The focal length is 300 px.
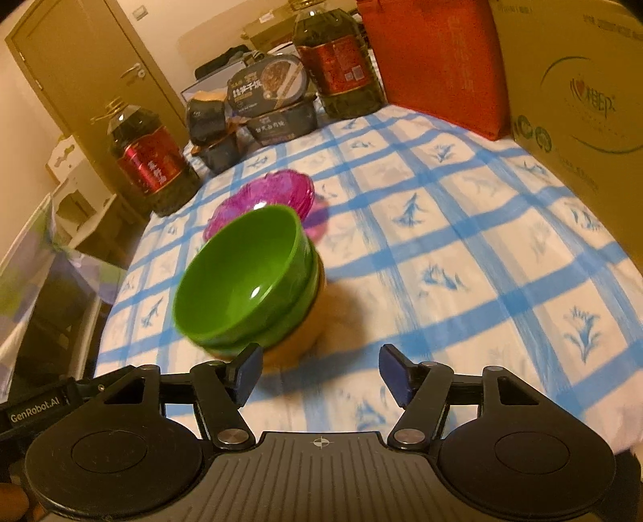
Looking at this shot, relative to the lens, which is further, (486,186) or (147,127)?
(147,127)

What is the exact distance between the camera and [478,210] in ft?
1.12

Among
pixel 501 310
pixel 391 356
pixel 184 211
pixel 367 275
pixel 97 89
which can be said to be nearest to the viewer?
pixel 391 356

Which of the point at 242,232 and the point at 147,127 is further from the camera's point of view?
the point at 147,127

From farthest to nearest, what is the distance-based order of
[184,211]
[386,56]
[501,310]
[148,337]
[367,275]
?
1. [184,211]
2. [386,56]
3. [148,337]
4. [367,275]
5. [501,310]

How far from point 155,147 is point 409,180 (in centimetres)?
56.9

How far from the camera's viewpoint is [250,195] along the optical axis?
50.2cm

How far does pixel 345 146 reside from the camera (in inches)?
22.00

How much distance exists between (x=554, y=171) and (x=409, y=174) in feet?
0.77

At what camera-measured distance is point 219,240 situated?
318 mm

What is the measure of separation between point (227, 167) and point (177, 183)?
13.4cm

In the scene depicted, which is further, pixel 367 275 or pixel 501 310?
pixel 367 275

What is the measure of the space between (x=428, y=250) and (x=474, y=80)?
0.32 metres

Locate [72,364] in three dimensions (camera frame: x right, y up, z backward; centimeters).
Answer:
(-86.0, -30.0, -73.6)

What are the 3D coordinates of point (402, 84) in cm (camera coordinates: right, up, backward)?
(17.5, 42.0, -53.8)

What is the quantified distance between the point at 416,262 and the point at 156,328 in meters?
0.40

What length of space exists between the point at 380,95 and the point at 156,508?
778 millimetres

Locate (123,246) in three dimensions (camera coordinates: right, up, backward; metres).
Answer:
(-1.200, 0.192, -1.536)

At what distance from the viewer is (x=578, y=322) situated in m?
0.21

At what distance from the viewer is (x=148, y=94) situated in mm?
1453

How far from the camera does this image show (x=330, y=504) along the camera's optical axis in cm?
3.9

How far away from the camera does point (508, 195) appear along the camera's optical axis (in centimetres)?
33.4

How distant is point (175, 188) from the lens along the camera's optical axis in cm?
65.7
